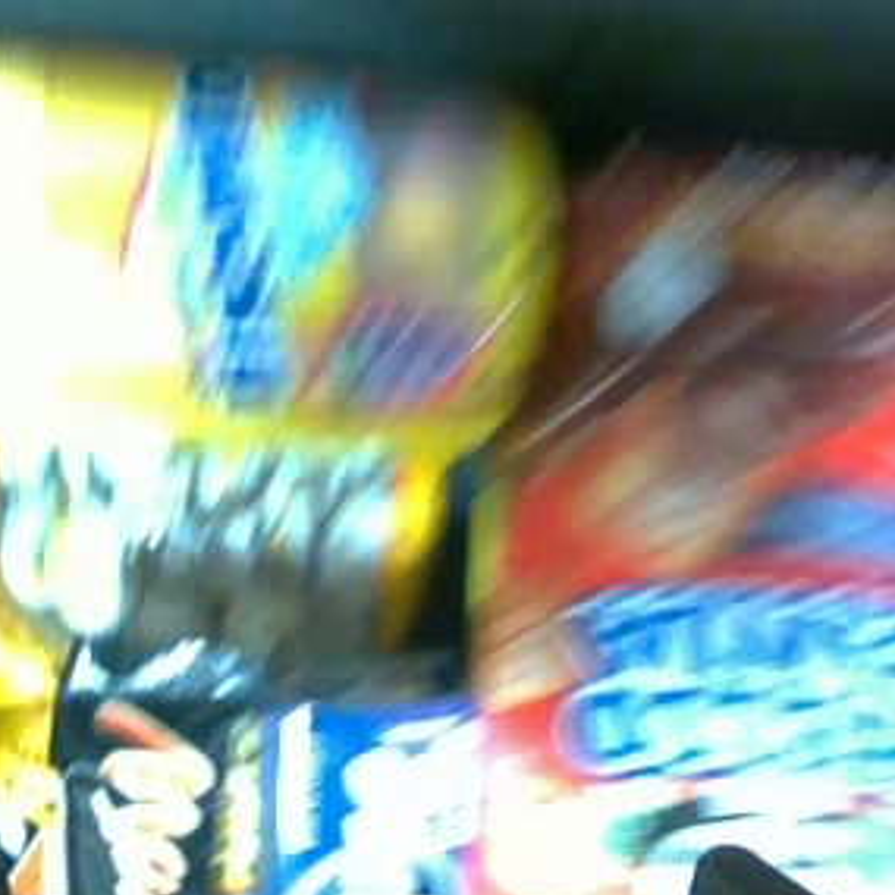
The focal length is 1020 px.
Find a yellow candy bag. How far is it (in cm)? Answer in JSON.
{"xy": [230, 249], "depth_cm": 14.2}
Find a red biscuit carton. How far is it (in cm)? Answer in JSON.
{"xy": [761, 500], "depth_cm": 14.3}
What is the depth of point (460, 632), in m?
0.20
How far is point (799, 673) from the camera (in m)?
0.14
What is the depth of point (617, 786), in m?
0.14
